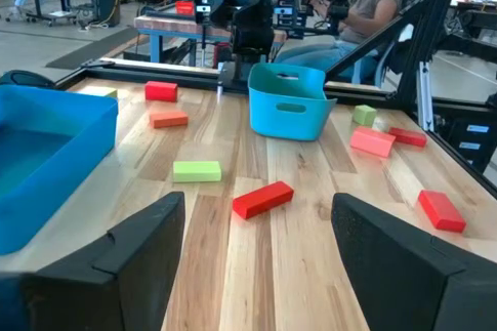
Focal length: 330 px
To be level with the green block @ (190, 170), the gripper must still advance 11.6 inches.
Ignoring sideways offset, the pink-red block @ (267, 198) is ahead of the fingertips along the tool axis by 9.7 inches.
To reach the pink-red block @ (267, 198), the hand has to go right.
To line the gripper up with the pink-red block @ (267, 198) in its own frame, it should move 1.1 inches to the right and 5.0 inches down.
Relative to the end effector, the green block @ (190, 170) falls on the left.
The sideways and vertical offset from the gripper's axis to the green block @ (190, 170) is 2.7 inches to the left and 4.4 inches down.
